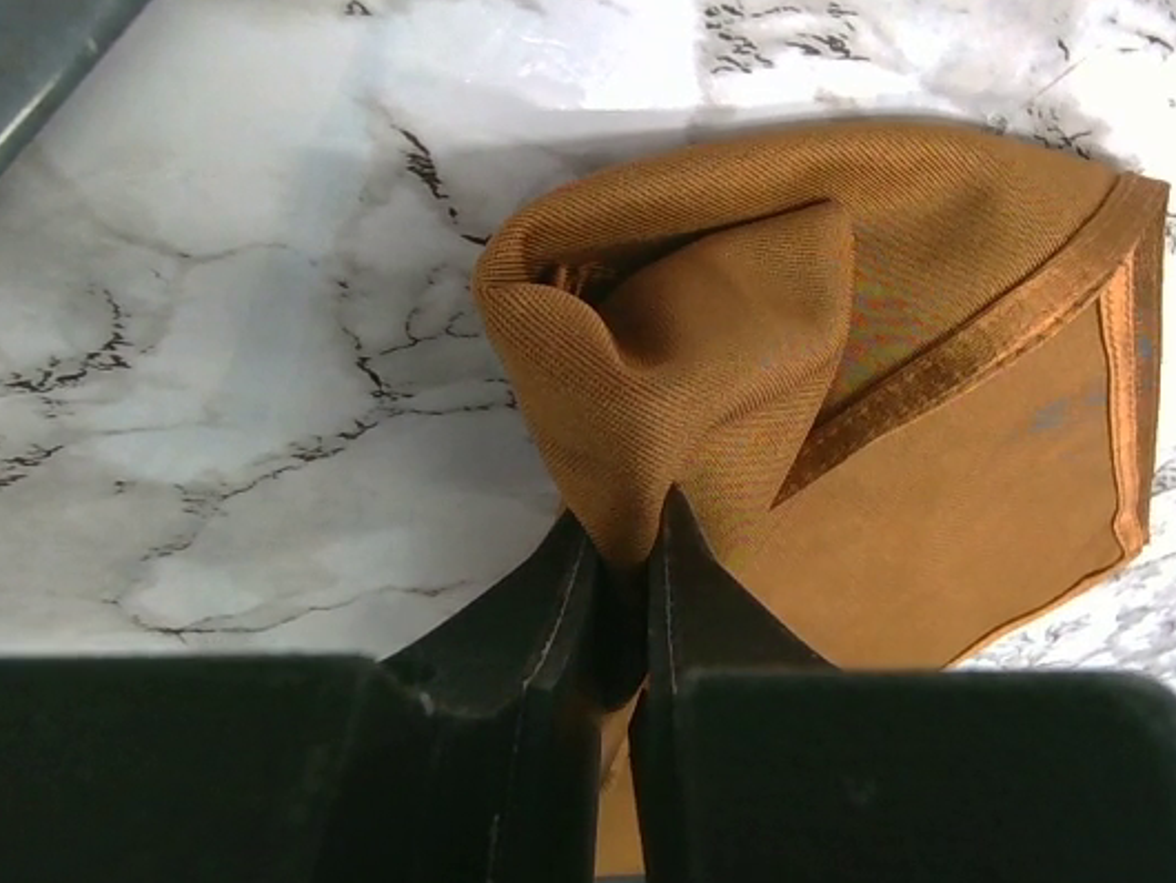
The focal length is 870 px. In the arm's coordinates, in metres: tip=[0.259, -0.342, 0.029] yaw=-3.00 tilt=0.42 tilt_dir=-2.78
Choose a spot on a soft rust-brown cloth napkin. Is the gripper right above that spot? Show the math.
Soft rust-brown cloth napkin: pixel (873, 336)
Where the gripper would land: (601, 451)
Gap right in the image ≈ 0.054 m
Gap up in the image ≈ 0.011 m
Image right, in the arm's axes = (cos(yaw), sin(yaw)) = (cos(-3.00), sin(-3.00)) = (-0.990, -0.141)
Image up, in the arm's axes = (-sin(yaw), cos(yaw)) = (0.141, -0.990)
Move = gap right × image right + gap up × image up = 0.054 × (-0.990, -0.141) + 0.011 × (0.141, -0.990) = (-0.052, -0.019) m
Target = tip + move = (0.259, -0.342) + (-0.052, -0.019) = (0.207, -0.361) m
Distance to move = √((-0.052)² + (-0.019)²) = 0.055 m
Lined up (within 0.02 m)? 0.055 ≥ 0.02, so no
